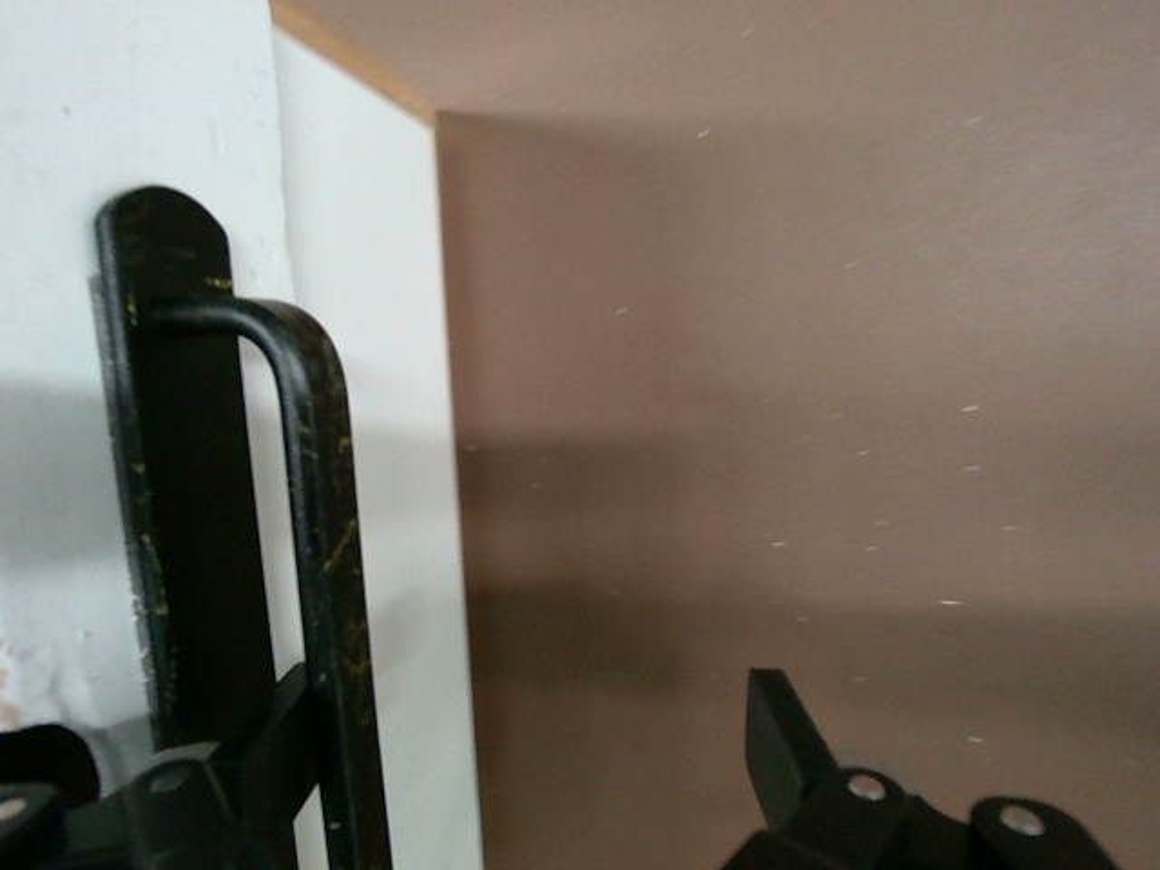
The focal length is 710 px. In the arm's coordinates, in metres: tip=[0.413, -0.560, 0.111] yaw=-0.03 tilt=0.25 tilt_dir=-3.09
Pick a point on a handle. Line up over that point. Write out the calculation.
Handle: at (325, 546)
Going straight down, the gripper lands at: (635, 564)
Offset right in the picture ~ -0.024 m
Offset up in the picture ~ 0.049 m
Picture right, in the arm's axes = (cos(yaw), sin(yaw)) = (cos(-0.03), sin(-0.03)) = (1.000, -0.030)
Picture up, in the arm's axes = (-sin(yaw), cos(yaw)) = (0.030, 1.000)
Move = offset right * picture right + offset up * picture up = -0.024 * (1.000, -0.030) + 0.049 * (0.030, 1.000) = (-0.023, 0.050) m
Target = tip + move = (0.413, -0.560) + (-0.023, 0.050) = (0.390, -0.510) m
Length of the move = sqrt((-0.023)**2 + 0.050**2) = 0.055 m
Lined up before the move (within 0.02 m)? 0.055 >= 0.02, so no
